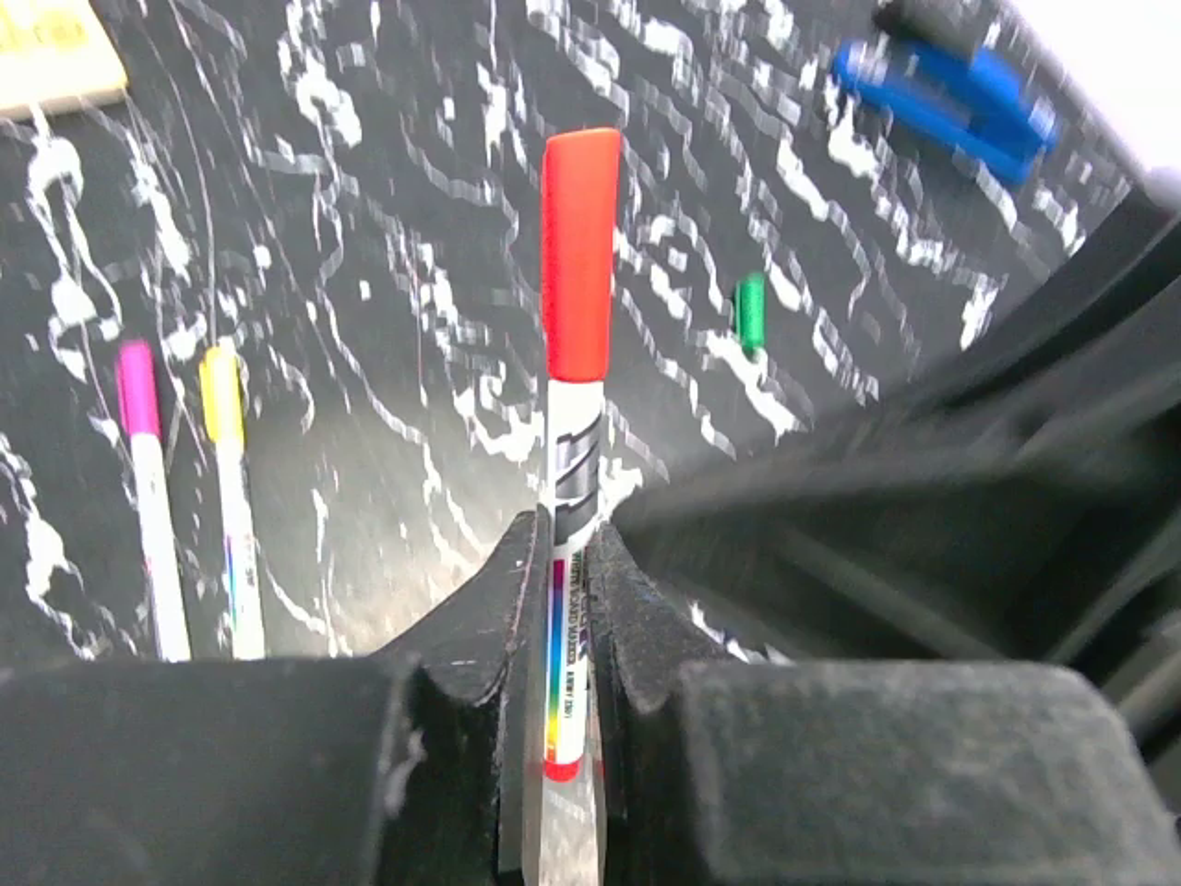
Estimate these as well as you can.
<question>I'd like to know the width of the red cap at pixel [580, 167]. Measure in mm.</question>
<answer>12 millimeters.</answer>
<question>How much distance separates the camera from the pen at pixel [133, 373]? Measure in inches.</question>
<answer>11.4 inches.</answer>
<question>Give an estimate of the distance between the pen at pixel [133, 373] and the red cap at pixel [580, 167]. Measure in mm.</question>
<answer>252 millimeters.</answer>
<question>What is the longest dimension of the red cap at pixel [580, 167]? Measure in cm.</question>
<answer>4.1 centimeters.</answer>
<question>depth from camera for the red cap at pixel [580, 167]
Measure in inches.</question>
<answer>4.5 inches.</answer>
